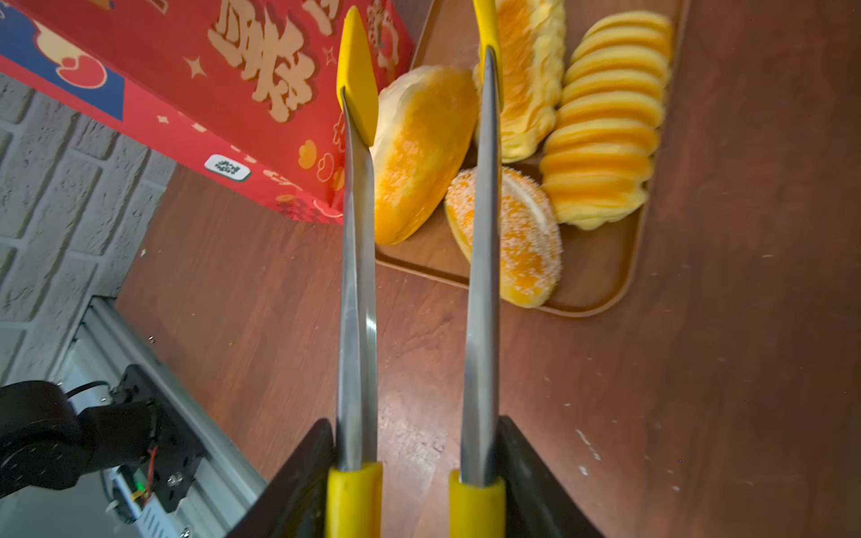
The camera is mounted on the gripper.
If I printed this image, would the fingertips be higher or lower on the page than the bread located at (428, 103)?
Lower
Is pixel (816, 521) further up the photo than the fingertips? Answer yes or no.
No
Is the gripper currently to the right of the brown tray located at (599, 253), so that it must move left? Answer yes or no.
No
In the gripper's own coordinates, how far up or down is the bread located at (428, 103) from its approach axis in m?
Up: 0.087 m
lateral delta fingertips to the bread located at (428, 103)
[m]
Right: 0.006 m
